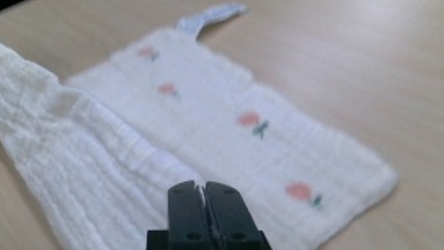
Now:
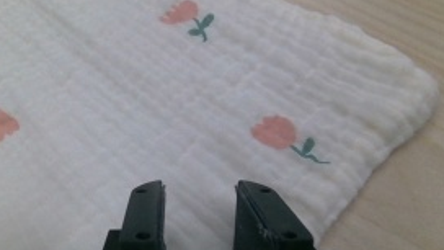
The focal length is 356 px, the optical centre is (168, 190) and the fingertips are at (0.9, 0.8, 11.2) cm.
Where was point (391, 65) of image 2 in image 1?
[371, 162]
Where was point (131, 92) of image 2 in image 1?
[215, 161]
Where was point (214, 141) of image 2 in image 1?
[262, 192]
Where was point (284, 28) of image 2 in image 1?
[311, 135]
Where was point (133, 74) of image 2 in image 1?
[217, 151]
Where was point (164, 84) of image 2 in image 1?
[235, 159]
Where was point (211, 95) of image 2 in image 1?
[263, 168]
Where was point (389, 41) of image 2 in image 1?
[371, 150]
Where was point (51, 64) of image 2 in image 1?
[166, 142]
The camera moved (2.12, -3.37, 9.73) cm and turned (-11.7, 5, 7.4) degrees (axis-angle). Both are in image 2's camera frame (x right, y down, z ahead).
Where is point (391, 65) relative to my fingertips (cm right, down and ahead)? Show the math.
In image 1: (371, 162)
Lens distortion: small
Corrected for the turn = (371, 162) rotated by (11.7, -5, -7.4) degrees = (330, 65)
Shift in x = 330 - 391 = -61 px
Pixels from centre = 330 - 168 = 162 px
Depth = (focal length * move right - pixels from centre * move ahead) / shift = (356 * 2.12 - 162 * 9.73) / (-61) = (754.72 - 1576.26) / (-61) = -821.54 / (-61) = 13.5 cm
Right of the camera ~ 8.6 cm
Down from the camera ~ -4.8 cm
From the fingertips = (right, down, depth) - fingertips = (8.6, -4.8, 13.5) - (0.9, 0.8, 11.2) = (7.7, -5.6, 2.3) cm
Between the fingers? no
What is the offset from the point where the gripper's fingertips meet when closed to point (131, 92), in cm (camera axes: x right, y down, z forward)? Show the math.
In image 1: (215, 161)
Lens distortion: small
Corrected for the turn = (215, 161) rotated by (11.7, -5, -7.4) degrees = (176, 82)
Shift in x = 176 - 131 = 45 px
Pixels from centre = 176 - 168 = 8 px
Depth = (focal length * move right - pixels from centre * move ahead) / shift = (356 * 2.12 - 8 * 9.73) / 45 = (754.72 - 77.84) / 45 = 676.88 / 45 = 15.0 cm
Right of the camera = (x - centre x) * depth / focal length = (131 - 168) * 15.0 / 356 = -1.6 cm
Down from the camera = (y - centre y) * depth / focal length = (92 - 190) * 15.0 / 356 = -4.1 cm
From the fingertips = (right, down, depth) - fingertips = (-1.6, -4.1, 15.0) - (0.9, 0.8, 11.2) = (-2.5, -4.9, 3.8) cm
Between the fingers? no
